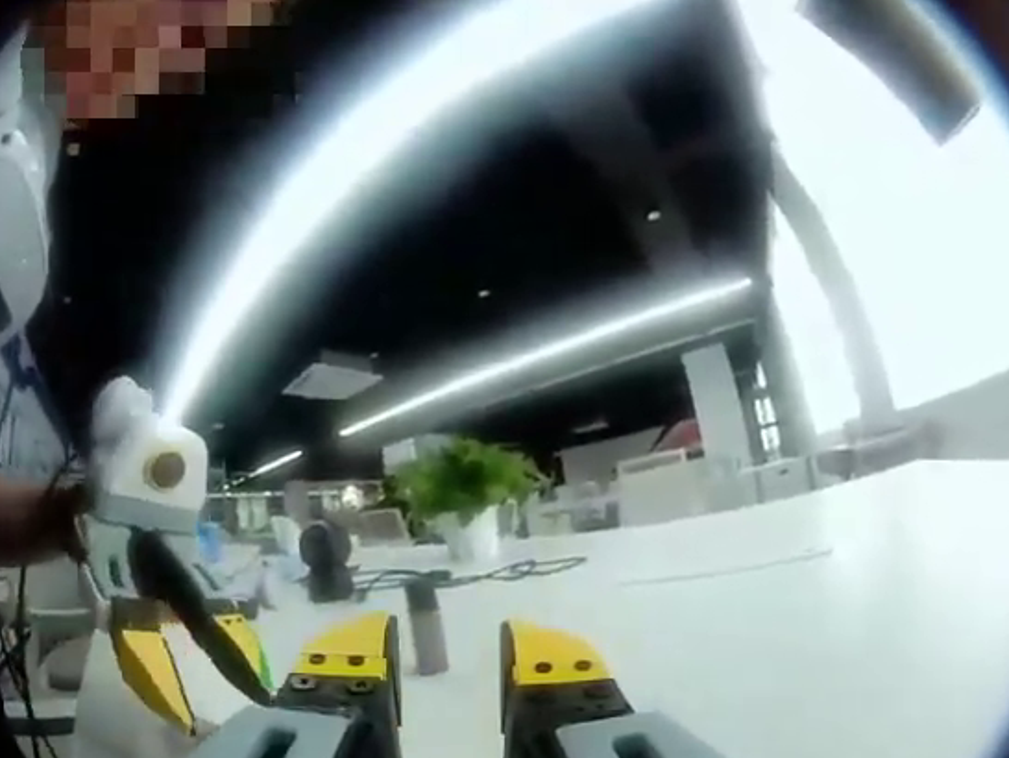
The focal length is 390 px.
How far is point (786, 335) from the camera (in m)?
2.969
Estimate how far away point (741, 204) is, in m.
2.081
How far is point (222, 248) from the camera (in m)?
2.004
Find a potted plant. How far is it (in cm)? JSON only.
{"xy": [453, 487], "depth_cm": 92.0}
